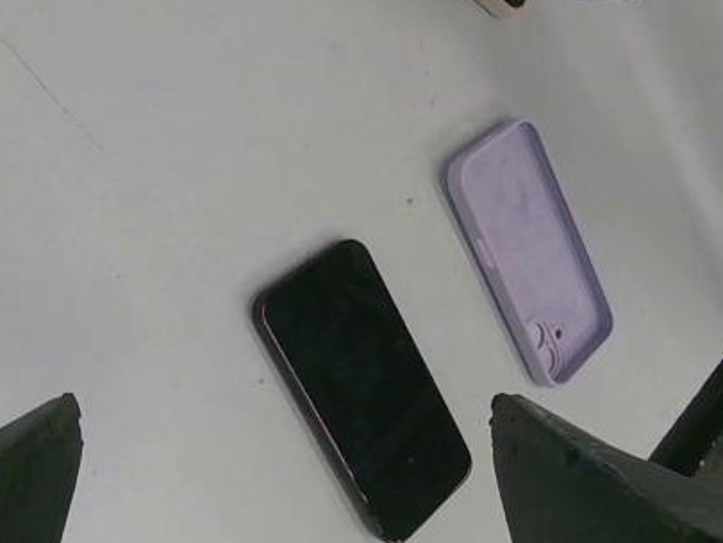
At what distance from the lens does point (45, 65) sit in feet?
0.90

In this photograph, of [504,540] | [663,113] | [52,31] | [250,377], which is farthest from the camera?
[663,113]

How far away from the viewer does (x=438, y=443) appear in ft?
1.20

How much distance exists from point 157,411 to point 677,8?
0.47 meters

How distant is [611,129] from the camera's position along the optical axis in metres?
0.48

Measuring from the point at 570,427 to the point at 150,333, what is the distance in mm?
207

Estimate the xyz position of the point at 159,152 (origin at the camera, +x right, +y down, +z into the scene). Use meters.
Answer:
(-0.087, -0.051, 0.297)

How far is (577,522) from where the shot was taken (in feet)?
0.34

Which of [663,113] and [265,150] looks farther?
[663,113]

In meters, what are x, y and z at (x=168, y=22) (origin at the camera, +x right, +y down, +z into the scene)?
(-0.084, -0.108, 0.305)

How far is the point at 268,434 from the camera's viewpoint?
31.7 centimetres

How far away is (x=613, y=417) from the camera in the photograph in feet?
1.52

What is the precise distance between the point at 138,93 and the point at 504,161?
21.3 cm

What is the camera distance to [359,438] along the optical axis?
33.8cm

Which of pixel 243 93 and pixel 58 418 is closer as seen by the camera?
pixel 58 418

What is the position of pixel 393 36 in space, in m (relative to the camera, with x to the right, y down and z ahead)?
(0.016, -0.122, 0.377)

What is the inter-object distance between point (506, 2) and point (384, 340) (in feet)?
0.69

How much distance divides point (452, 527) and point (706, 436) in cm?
25.5

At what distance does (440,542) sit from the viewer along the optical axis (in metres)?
0.37

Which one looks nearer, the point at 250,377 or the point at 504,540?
the point at 250,377

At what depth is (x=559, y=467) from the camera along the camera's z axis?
113 mm

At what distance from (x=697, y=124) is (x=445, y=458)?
13.06 inches

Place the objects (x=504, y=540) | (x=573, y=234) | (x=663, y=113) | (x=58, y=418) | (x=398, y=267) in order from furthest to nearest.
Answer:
(x=663, y=113) → (x=573, y=234) → (x=504, y=540) → (x=398, y=267) → (x=58, y=418)
